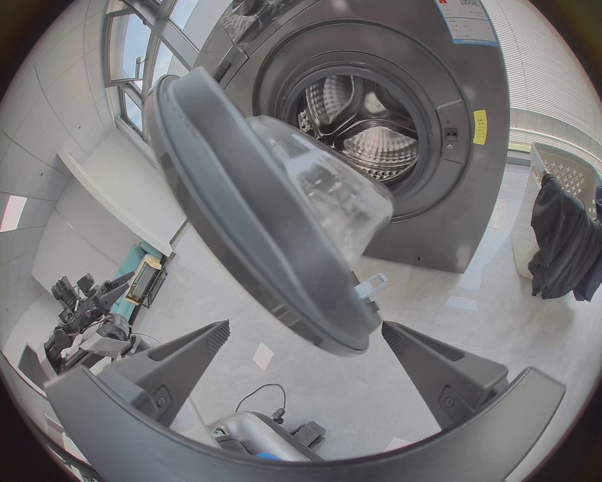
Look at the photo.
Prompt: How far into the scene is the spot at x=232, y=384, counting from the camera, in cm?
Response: 57.8 cm.

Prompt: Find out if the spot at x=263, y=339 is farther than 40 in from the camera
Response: No.

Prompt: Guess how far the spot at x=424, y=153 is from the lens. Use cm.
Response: 22.0 cm.

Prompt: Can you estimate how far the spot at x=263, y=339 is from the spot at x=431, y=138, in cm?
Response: 86.2 cm.

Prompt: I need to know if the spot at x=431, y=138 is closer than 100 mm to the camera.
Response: No.

